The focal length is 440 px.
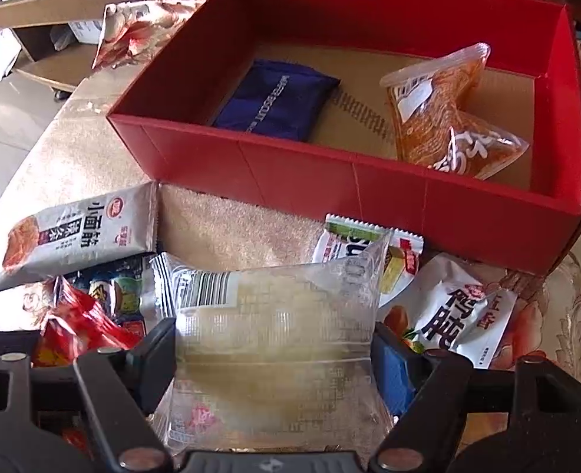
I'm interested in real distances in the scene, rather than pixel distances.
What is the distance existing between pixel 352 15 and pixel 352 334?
0.29 meters

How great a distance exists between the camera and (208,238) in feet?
0.92

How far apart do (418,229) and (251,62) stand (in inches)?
8.26

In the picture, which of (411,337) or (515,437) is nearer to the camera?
(515,437)

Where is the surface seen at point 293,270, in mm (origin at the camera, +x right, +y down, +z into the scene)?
(1, 10, 131)

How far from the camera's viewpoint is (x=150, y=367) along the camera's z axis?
99 mm

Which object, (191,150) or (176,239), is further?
(176,239)

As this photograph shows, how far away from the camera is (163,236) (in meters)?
0.29

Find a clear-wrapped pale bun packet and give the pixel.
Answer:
[272,329]

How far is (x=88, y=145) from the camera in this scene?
355 mm

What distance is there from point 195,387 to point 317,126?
230mm

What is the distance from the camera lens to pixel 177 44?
0.982 feet

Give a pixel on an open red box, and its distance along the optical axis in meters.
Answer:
[324,170], 0.218 meters

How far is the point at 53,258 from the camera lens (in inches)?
10.50

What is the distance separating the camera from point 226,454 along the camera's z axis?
0.06 m

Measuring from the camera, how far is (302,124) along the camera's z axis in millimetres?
299

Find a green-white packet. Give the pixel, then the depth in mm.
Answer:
(349, 242), 243 mm

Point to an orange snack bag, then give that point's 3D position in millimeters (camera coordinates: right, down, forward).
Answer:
(448,118), at (92, -68, 237)

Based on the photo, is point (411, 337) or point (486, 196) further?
point (411, 337)

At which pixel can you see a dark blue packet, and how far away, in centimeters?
[274,101], 31.4 centimeters

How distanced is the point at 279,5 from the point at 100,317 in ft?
0.95

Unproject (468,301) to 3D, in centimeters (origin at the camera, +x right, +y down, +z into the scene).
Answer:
(9.0, 3.3, 20.8)
